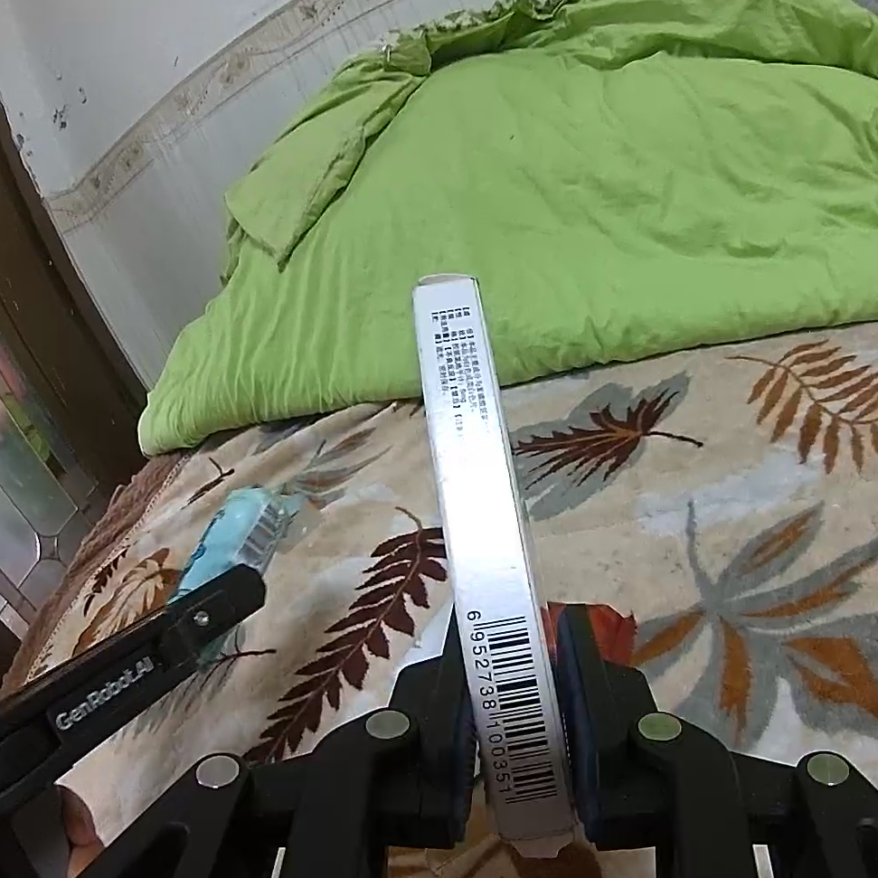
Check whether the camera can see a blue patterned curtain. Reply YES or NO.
NO
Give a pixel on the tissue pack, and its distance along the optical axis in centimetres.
(235, 542), 19.8 cm
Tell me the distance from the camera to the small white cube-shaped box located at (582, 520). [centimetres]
I don't see any small white cube-shaped box in this image.
